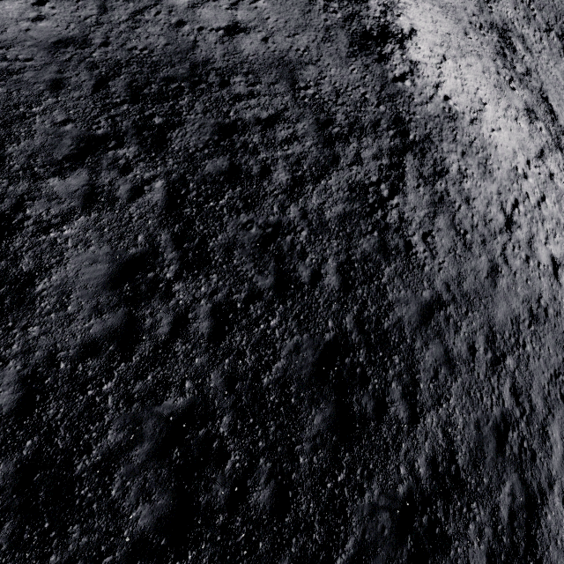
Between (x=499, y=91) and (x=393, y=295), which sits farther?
(x=499, y=91)

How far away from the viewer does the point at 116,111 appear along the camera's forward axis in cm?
893

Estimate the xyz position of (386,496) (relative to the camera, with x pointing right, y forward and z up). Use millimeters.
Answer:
(2566, 6930, -5273)

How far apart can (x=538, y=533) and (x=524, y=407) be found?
10.8 ft

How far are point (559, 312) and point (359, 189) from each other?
10.1 metres

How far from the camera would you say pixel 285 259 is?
8.71 meters

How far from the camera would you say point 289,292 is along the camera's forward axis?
27.4ft

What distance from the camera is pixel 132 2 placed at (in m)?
10.6

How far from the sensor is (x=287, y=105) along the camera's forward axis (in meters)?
11.2

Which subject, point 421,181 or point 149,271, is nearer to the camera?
point 149,271

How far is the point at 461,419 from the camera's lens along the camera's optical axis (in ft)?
27.2

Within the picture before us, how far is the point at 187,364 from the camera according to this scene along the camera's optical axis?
273 inches

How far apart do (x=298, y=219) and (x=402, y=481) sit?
7897 millimetres

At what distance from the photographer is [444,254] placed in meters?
10.9

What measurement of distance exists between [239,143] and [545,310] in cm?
1385

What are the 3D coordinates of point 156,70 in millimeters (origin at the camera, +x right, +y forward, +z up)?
(-4411, 9906, 7414)

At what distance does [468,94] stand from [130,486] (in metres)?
25.5

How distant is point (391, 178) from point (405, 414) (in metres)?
8.89

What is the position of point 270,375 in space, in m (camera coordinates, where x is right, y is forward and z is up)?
(-0.31, 7.33, -2.44)

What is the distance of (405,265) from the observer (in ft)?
32.8

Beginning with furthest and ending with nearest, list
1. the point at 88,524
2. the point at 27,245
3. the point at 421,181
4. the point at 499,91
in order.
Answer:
the point at 499,91
the point at 421,181
the point at 27,245
the point at 88,524

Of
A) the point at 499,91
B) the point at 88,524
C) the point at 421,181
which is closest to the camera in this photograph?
the point at 88,524

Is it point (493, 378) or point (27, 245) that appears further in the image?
point (493, 378)
